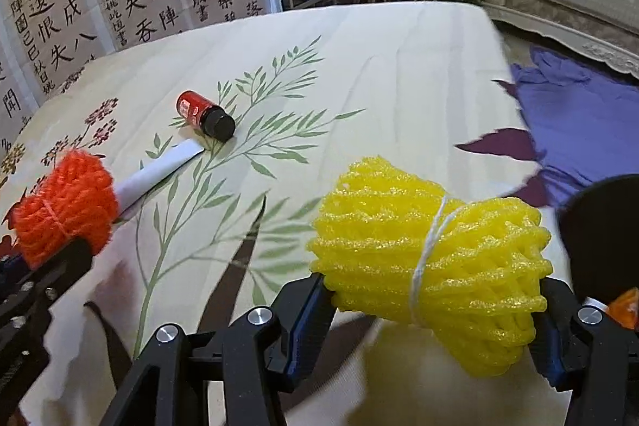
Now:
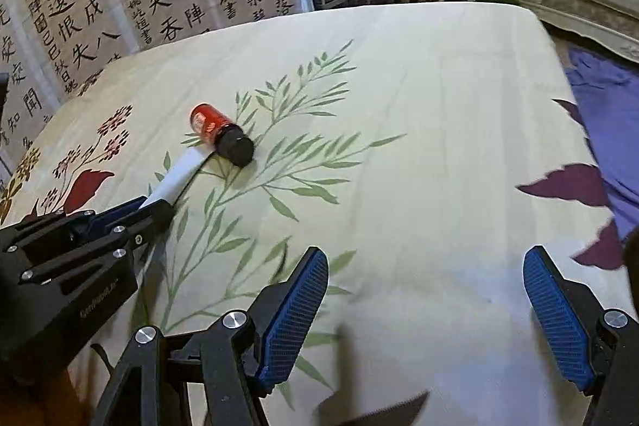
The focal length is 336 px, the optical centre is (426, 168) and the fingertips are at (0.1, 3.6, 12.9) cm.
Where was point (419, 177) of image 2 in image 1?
[375, 141]
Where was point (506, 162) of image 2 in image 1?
[450, 130]
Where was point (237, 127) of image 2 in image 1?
[220, 108]
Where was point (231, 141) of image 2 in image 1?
[215, 119]
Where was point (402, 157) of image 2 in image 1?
[362, 127]
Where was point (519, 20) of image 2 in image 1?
[471, 17]
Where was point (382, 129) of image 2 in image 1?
[346, 105]
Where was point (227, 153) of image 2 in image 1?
[212, 129]
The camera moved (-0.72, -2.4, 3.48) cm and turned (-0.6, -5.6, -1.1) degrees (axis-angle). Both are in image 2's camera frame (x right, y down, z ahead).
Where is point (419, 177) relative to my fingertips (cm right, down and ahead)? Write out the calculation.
In image 1: (375, 141)
Lens distortion: small
Without the rotation = (375, 141) rotated by (0.6, 5.6, 1.1) degrees = (409, 137)
Shift in y = 137 − 177 = -40 px
Pixels from centre = 137 − 168 = -31 px
Depth = (focal length × move down − pixels from centre × move ahead) / shift = (336 × (-2.4) − (-31) × 3.48) / (-40) = (-806.4 − (-107.88)) / (-40) = -698.52 / (-40) = 17.5 cm
Right of the camera = (x − centre x) × depth / focal length = (419 − 426) × 17.5 / 336 = -0.4 cm
Down from the camera = (y − centre y) × depth / focal length = (177 − 168) × 17.5 / 336 = 0.5 cm
Offset = (right, down, depth) − fingertips = (-0.4, 0.5, 17.5) − (0.1, 3.6, 12.9) = (-0.5, -3.1, 4.6) cm
Would the fingertips close on that exact spot? no
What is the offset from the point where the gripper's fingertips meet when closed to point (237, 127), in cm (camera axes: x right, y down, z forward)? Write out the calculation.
In image 1: (220, 108)
Lens distortion: too large to triangulate
Estimated depth ≈ 18.8 cm
Right of the camera ≈ -12.0 cm
Down from the camera ≈ -2.5 cm
Offset = (right, down, depth) − fingertips = (-12.0, -2.5, 18.8) − (0.1, 3.6, 12.9) = (-12.1, -6.1, 5.9) cm
Would the fingertips close on that exact spot? no
